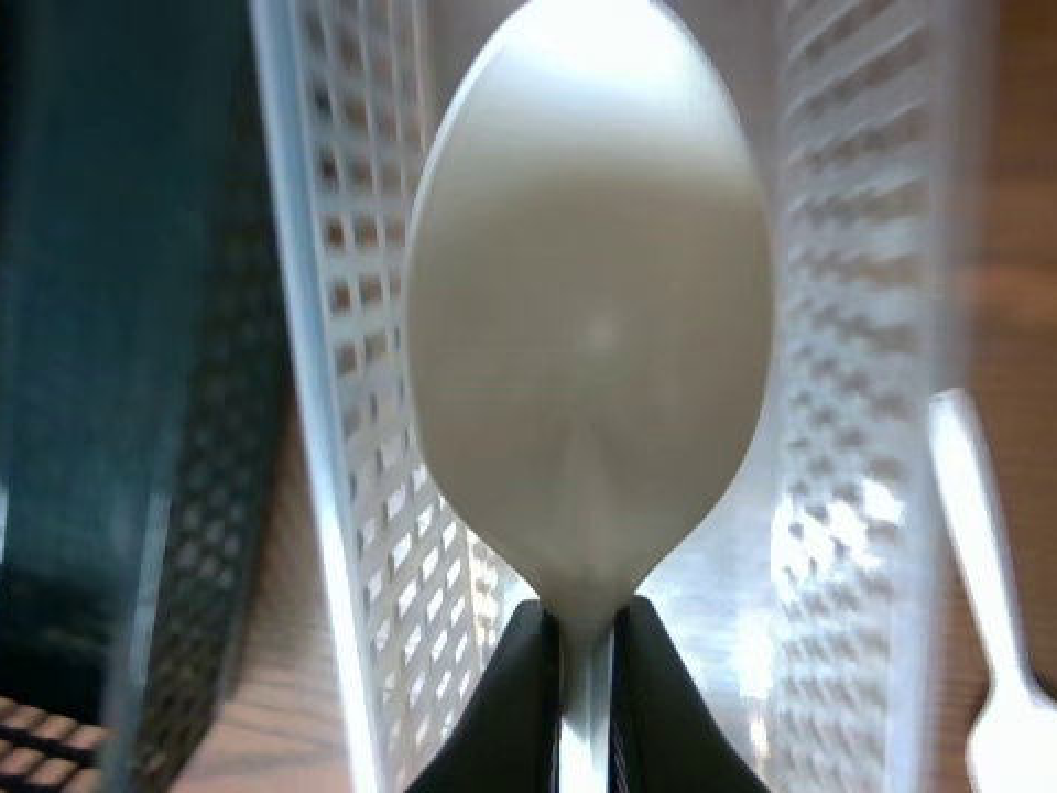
Quick check: width of the white handle located at (956,432)?
Around 0.7 inches
How far does the white handle located at (956,432) sit from the dark basket located at (80,353)?
Around 11.5 inches
Can you tell how far the white handle located at (956,432) is from the camera?
Around 8.9 inches
